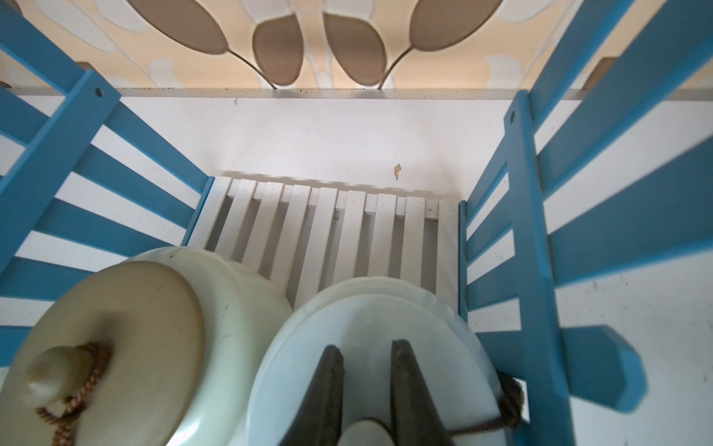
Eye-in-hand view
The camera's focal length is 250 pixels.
Which is farther out, the spot at (214, 211) or the spot at (148, 194)? Answer in JSON.
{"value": "spot at (214, 211)"}

From the camera's point of view, how much farther is the spot at (450, 150) than the spot at (610, 238) (millimeters)? Answer in JSON.
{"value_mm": 217}

the camera and the spot at (235, 432) more than 60 millimetres apart? Answer in JSON.
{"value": true}

Tell me if the spot at (615, 232) is nearer to the camera than 40 millimetres. Answer in JSON.
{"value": false}

